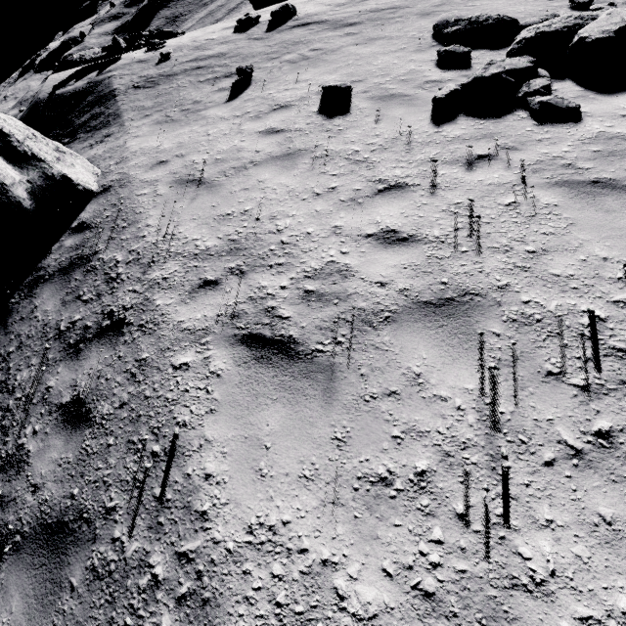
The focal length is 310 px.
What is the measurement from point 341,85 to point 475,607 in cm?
783

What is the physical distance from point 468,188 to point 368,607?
4.46 metres

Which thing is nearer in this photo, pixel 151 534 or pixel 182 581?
pixel 182 581

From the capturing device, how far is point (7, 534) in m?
3.05

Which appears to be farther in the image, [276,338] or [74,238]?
[74,238]

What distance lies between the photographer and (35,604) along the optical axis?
8.54 feet

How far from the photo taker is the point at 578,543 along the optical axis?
1989 mm

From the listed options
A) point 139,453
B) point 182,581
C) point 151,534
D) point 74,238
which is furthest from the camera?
point 74,238

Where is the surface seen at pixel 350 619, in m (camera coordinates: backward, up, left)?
(-1.94, -1.90, -0.23)

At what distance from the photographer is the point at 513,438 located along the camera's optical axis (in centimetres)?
238

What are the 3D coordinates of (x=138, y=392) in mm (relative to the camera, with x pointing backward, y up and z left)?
(-3256, -829, 1816)

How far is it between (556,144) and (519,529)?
486 cm

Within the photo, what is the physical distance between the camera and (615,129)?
4.31 metres

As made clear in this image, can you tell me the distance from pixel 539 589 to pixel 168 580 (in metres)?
2.48

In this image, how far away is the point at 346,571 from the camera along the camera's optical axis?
2.08 metres

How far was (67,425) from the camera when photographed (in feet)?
11.3

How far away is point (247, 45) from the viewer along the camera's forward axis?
10.9m

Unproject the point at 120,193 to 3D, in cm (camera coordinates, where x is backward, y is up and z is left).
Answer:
(-611, 234, 375)

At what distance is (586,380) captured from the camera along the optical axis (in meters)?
2.53

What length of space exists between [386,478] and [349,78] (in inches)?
321

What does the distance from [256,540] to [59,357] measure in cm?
363

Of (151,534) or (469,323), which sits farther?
(469,323)

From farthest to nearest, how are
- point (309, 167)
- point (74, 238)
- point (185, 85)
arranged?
point (185, 85), point (74, 238), point (309, 167)
